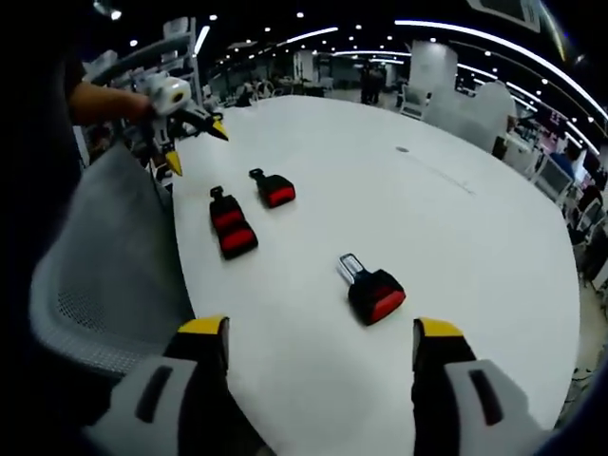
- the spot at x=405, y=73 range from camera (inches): 131.3
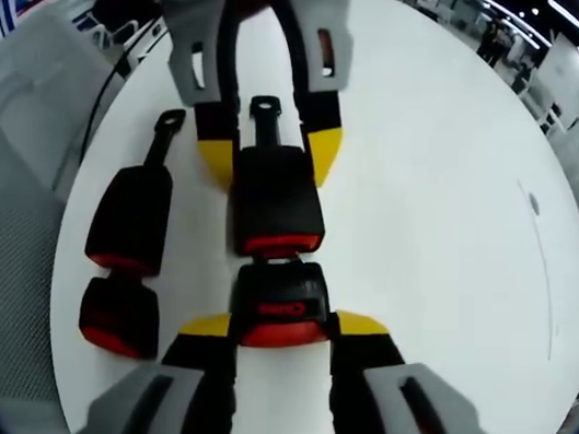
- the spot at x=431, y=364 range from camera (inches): 4.9
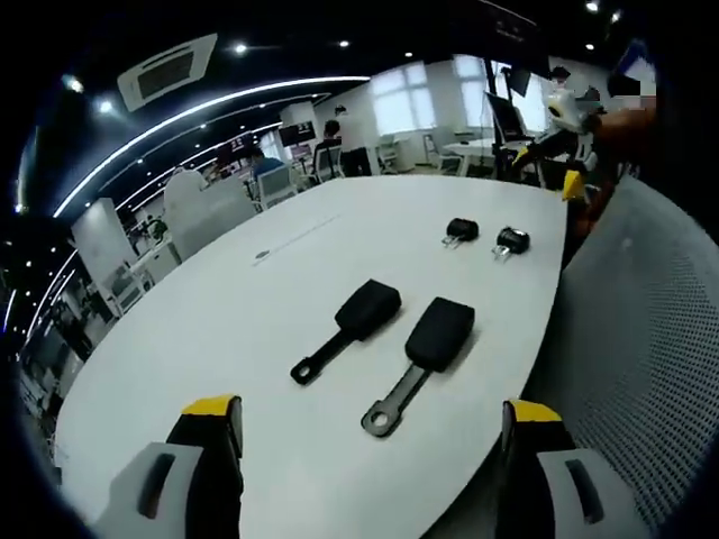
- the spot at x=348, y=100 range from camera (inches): 162.1
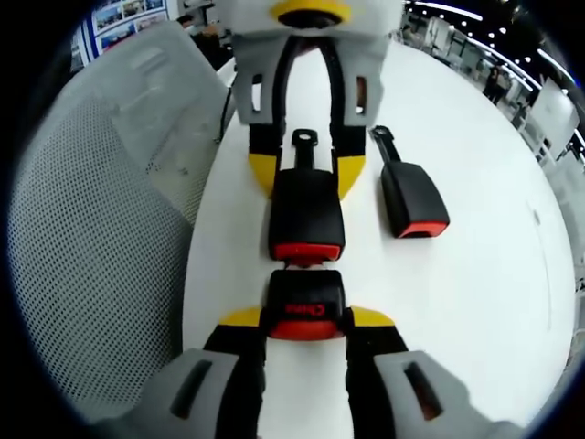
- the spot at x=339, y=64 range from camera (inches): 3.3
